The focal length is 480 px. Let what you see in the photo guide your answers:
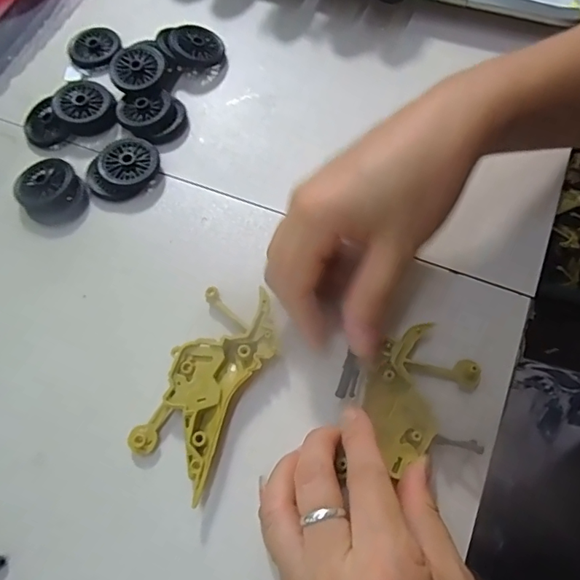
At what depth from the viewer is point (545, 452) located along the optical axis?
0.353m

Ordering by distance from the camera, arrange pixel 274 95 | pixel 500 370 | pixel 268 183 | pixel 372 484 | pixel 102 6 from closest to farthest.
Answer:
pixel 372 484, pixel 500 370, pixel 268 183, pixel 274 95, pixel 102 6

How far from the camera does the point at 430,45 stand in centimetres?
33.9

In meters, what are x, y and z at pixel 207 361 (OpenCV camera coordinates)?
(-0.042, 0.036, 0.247)

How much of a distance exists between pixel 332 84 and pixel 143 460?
0.263 metres

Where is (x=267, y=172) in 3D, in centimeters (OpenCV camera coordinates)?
(-1.4, -7.4, 30.1)

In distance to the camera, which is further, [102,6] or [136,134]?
[102,6]

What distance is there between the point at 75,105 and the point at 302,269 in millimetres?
207

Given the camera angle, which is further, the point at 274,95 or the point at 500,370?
the point at 274,95

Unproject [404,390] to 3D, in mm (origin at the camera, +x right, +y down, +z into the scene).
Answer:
(56, 49, 236)

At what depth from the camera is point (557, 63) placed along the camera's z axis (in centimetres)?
21.8

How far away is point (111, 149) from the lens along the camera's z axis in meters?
0.304

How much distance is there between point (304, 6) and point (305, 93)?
0.294ft

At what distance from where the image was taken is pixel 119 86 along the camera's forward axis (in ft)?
1.050

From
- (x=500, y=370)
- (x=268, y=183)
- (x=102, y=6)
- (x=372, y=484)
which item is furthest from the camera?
(x=102, y=6)

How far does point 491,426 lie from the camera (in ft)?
0.782

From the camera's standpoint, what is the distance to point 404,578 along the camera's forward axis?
0.526 feet

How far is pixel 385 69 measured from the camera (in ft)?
1.094

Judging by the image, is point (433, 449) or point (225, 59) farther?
point (225, 59)

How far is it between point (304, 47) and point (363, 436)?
0.274 m

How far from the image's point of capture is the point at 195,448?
229 mm

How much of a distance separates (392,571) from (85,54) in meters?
0.371

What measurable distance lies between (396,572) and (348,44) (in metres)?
0.327
